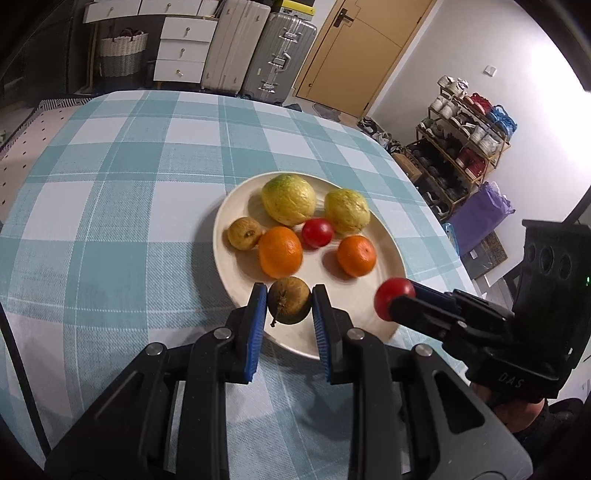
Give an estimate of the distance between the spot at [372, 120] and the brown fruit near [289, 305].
approx. 2918 millimetres
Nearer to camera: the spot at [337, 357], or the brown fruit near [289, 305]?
the spot at [337, 357]
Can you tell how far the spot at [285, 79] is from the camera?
approx. 1559 millimetres
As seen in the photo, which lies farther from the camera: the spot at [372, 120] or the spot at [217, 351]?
the spot at [372, 120]
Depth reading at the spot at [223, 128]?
approx. 348 millimetres
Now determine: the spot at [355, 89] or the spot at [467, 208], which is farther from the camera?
the spot at [355, 89]
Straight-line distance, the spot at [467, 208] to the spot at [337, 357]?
approx. 1838 millimetres
